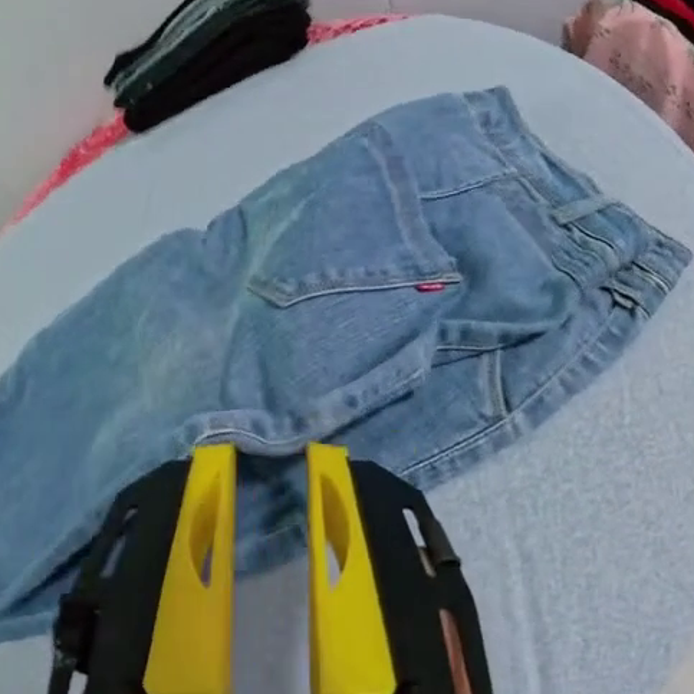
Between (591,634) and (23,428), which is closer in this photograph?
(591,634)

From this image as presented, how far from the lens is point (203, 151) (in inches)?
22.35

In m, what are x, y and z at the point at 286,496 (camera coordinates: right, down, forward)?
(-0.039, 0.097, 0.250)

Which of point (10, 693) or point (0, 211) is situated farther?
point (0, 211)

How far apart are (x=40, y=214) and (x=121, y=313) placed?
647mm

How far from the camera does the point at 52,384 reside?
40.2 cm

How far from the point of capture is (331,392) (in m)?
0.275

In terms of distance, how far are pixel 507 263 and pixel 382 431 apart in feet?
0.502

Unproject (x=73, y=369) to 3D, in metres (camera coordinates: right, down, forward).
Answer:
(-0.310, 0.010, 0.397)

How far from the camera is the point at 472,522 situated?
0.225 meters

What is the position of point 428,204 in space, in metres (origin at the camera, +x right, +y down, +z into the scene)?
(0.069, -0.119, 0.335)

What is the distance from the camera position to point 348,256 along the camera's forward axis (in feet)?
1.060

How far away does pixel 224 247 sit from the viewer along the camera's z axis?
388mm

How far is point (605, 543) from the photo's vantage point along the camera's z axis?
7.77 inches

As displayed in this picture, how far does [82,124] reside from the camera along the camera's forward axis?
1019 mm

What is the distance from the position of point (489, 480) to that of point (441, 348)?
0.300ft

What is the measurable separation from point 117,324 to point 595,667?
51.1 centimetres

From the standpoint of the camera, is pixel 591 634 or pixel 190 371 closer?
pixel 591 634

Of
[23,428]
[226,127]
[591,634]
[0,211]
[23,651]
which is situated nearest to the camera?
[591,634]

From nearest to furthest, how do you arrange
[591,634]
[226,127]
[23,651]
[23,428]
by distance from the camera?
1. [591,634]
2. [23,651]
3. [23,428]
4. [226,127]

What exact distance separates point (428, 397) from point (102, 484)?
0.296 metres

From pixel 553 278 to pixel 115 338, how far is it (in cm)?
41.0

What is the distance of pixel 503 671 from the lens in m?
0.172
